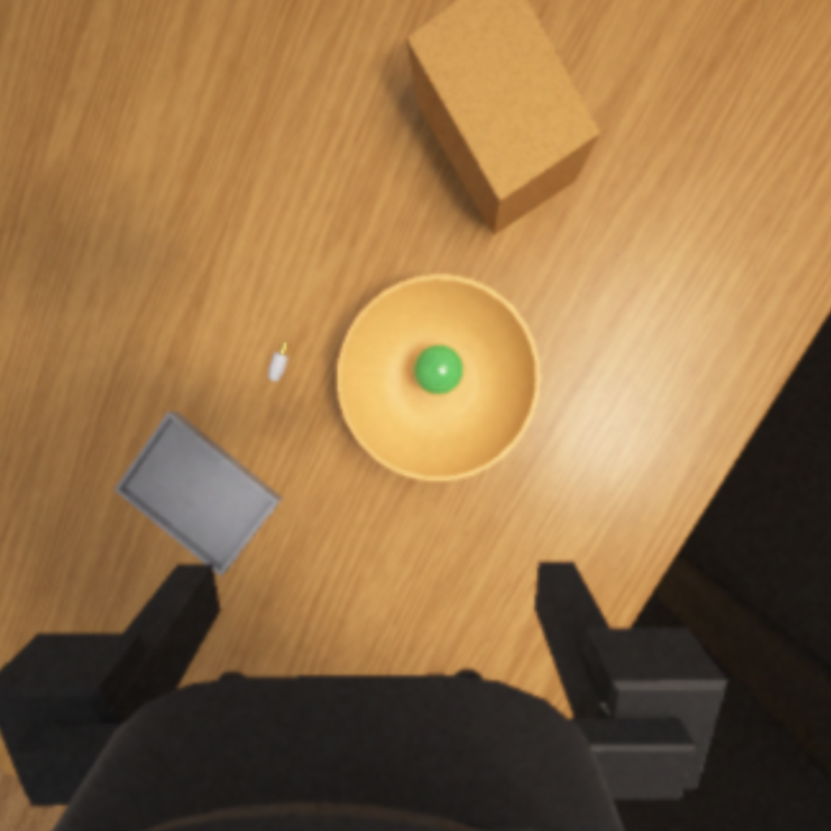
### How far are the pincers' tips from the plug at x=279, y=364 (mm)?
330 mm

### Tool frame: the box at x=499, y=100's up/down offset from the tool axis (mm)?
174 mm up

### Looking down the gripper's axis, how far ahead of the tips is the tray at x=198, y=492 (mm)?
306 mm

